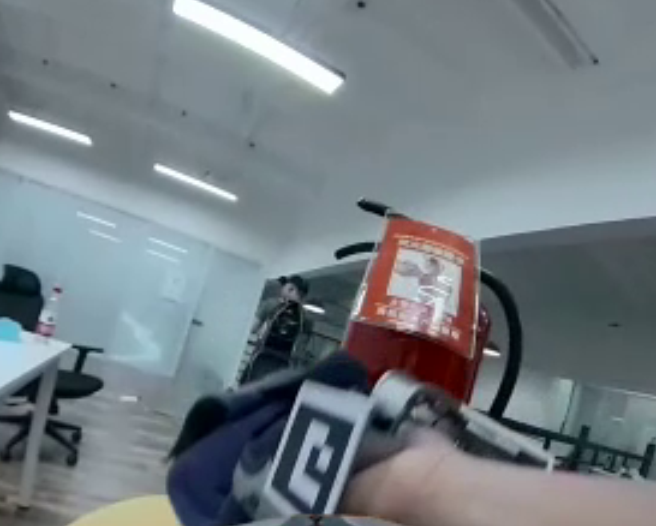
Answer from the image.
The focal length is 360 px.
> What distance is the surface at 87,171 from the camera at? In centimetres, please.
540.2 cm
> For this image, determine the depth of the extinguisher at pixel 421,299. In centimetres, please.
27.8 cm
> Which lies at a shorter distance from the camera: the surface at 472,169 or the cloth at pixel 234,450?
the cloth at pixel 234,450
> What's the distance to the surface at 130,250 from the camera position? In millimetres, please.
5479 mm
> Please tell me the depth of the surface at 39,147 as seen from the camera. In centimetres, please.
508.0 cm
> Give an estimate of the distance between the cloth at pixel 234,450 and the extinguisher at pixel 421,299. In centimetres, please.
18.2 cm
